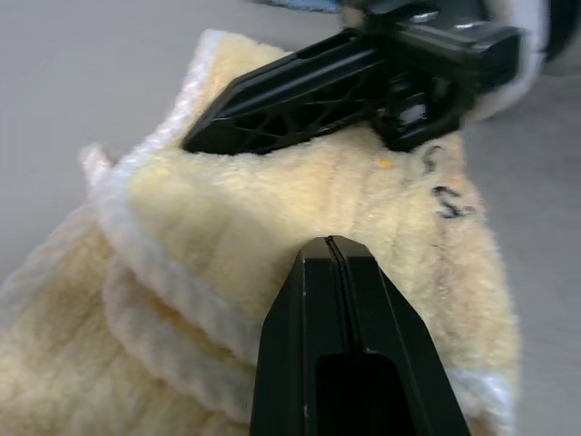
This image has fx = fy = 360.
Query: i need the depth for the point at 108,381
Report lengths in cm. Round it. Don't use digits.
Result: Seven centimetres
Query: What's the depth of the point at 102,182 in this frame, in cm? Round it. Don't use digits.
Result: Ten centimetres
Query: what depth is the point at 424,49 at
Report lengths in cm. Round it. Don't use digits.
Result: Ten centimetres
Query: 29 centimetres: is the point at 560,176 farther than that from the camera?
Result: Nope
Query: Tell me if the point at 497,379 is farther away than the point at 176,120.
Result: Nope
